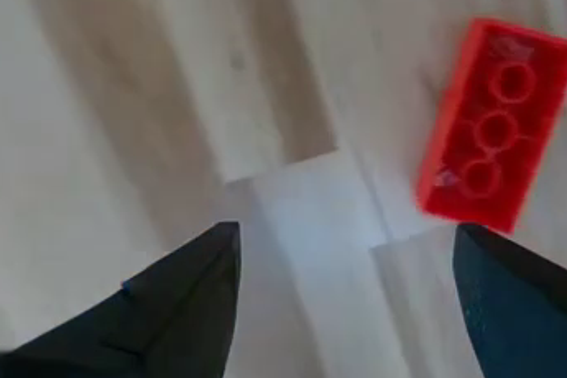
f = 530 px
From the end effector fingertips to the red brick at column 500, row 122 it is 0.08m.
